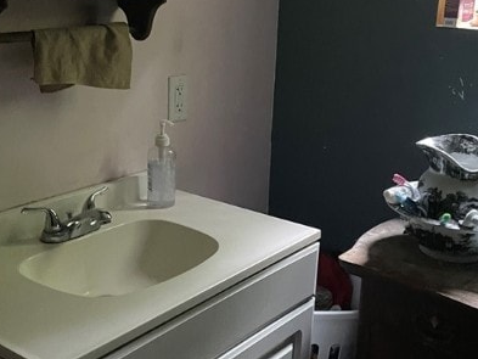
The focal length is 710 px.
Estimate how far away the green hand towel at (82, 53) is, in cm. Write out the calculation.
Endpoints: (32, 56), (132, 56)
True span ≈ 20.9 cm
Apparent span = 132 − 32 = 100 px
Distance = focal length × true span ÷ apparent span = 710 × 20.9 ÷ 100 = 148.4 cm
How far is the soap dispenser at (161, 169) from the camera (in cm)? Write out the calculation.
Endpoints: (161, 121), (161, 208)
True span ≈ 21.3 cm
Apparent span = 208 − 121 = 87 px
Distance = focal length × true span ÷ apparent span = 710 × 21.3 ÷ 87 = 173.8 cm
